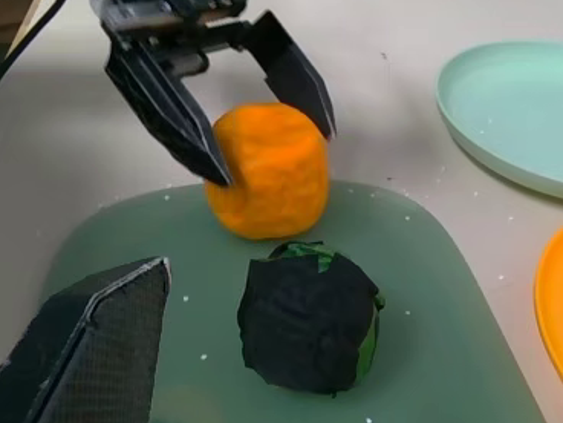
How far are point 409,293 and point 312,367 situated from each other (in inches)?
3.70

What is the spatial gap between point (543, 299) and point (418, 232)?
0.251 ft

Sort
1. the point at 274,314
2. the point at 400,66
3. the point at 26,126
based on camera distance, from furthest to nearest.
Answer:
the point at 400,66, the point at 26,126, the point at 274,314

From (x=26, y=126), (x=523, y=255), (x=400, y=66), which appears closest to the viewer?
(x=523, y=255)

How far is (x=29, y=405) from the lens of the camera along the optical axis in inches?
2.40

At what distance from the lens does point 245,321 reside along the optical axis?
230 millimetres

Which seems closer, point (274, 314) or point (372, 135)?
point (274, 314)

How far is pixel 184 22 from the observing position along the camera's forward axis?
11.18 inches

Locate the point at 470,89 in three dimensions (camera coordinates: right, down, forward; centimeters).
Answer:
(14.3, -9.2, 45.0)

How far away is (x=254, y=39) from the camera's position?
13.04 inches

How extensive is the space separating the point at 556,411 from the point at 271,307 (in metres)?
0.13

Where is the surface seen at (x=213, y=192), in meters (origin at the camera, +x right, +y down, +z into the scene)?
(-0.032, -0.009, 0.295)

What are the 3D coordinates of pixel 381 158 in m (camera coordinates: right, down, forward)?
(0.065, -0.034, 0.386)

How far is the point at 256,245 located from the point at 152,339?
0.732 feet

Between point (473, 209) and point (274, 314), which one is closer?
point (274, 314)

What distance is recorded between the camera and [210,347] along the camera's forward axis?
267mm

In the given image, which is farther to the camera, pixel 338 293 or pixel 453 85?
pixel 453 85

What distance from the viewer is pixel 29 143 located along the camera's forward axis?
38.9 cm

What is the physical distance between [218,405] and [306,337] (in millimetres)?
56

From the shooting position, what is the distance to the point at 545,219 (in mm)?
344

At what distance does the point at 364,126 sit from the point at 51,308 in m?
0.36

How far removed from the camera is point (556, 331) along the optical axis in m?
0.27

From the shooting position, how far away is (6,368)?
66 mm
